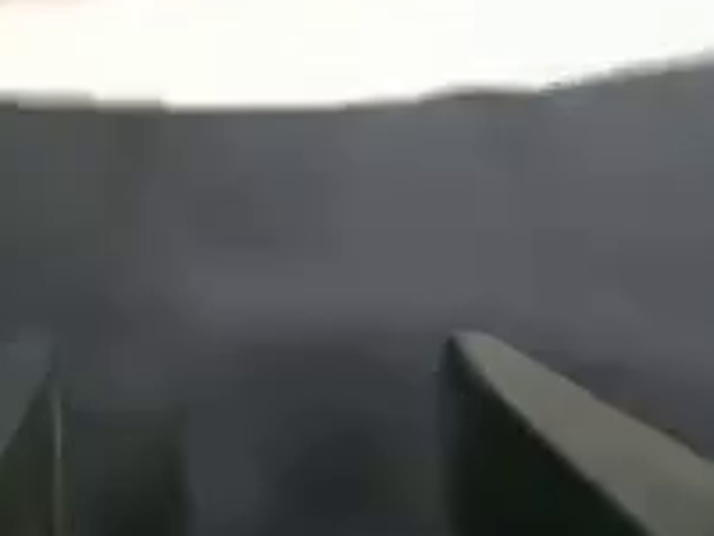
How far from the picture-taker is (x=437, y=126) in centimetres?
24.2

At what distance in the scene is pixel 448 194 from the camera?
0.771ft

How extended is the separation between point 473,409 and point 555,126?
0.156 meters

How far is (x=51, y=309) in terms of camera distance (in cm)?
20.8

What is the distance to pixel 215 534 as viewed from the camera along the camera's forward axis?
0.644 ft

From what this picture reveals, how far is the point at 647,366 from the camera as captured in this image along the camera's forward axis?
0.225 m

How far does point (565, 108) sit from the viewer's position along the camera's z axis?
0.250 metres

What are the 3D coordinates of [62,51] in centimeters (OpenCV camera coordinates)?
(-6.2, -4.5, 23.5)

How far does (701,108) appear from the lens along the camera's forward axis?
0.256 m

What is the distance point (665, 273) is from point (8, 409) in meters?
0.173

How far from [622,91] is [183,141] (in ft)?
0.307

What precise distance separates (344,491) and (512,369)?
10.9 cm

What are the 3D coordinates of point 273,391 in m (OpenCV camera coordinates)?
(-0.016, 0.022, 0.209)

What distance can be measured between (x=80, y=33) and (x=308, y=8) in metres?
0.050

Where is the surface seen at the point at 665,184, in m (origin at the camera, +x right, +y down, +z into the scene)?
(0.060, -0.017, 0.245)

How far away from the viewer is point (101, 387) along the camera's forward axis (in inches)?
7.98

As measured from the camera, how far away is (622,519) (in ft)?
0.253

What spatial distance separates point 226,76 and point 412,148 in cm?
4.1
